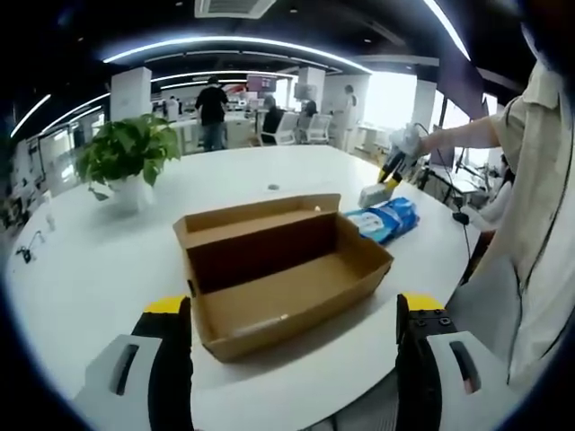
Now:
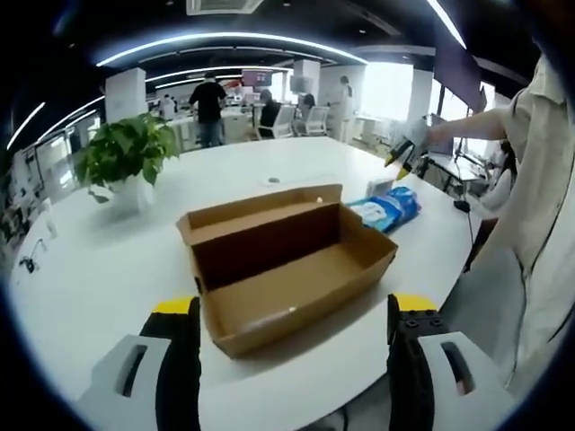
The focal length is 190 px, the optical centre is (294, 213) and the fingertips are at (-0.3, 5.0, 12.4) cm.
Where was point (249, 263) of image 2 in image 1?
[244, 269]
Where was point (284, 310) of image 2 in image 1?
[276, 317]
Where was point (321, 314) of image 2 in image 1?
[314, 322]
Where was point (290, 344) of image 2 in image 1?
[283, 350]
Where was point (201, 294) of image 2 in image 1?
[194, 297]
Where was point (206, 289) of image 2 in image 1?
[199, 292]
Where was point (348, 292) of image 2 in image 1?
[342, 301]
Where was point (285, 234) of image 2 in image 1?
[281, 242]
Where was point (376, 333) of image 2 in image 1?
[370, 342]
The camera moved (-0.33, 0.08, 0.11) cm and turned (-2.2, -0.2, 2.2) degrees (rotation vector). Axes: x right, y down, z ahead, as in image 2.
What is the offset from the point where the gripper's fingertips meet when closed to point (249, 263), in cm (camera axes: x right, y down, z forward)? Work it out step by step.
Same point in image 1: (244, 269)
Lens distortion: small
Without the rotation = (244, 269) rotated by (2.2, 0.2, -2.2) degrees = (247, 263)
Parallax in x = 247 − 249 = -2 px, too small to triangulate
Estimated depth ≈ 31.8 cm
Right of the camera ≈ -7.9 cm
Down from the camera ≈ 8.7 cm
Offset = (right, down, depth) − fingertips = (-7.9, 8.7, 31.8) − (-0.3, 5.0, 12.4) = (-7.6, 3.7, 19.4) cm
Between the fingers? no
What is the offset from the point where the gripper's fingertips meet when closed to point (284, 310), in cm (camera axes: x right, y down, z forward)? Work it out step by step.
Same point in image 1: (276, 317)
Lens distortion: too large to triangulate
Estimated depth ≈ 26.6 cm
Right of the camera ≈ -1.6 cm
Down from the camera ≈ 14.9 cm
Offset = (right, down, depth) − fingertips = (-1.6, 14.9, 26.6) − (-0.3, 5.0, 12.4) = (-1.3, 9.9, 14.2) cm
Between the fingers? no
